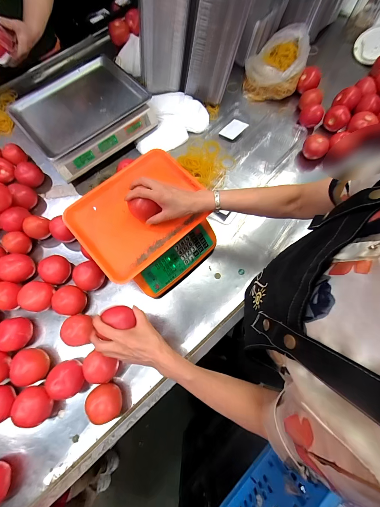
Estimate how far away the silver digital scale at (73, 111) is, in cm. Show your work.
Edge pixels: (35, 145), (136, 80)
Actual span: about 36.4 cm
Span in pixels = sqrt((136 - 35)^2 + (145 - 80)^2) = 120 px
Focal length: about 230 px
Depth = focal length * actual span / span in pixels = 230 * 36.4 / 120 = 69.8 cm
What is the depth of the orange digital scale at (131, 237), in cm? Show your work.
Edge pixels: (96, 264), (202, 186)
Actual span: about 32.4 cm
Span in pixels = sqrt((202 - 96)^2 + (264 - 186)^2) = 132 px
Depth = focal length * actual span / span in pixels = 230 * 32.4 / 132 = 56.5 cm
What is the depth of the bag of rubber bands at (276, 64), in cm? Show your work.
Edge pixels: (294, 23), (261, 101)
Actual span: about 28.7 cm
Span in pixels = sqrt((294 - 261)^2 + (101 - 23)^2) = 85 px
Depth = focal length * actual span / span in pixels = 230 * 28.7 / 85 = 77.7 cm
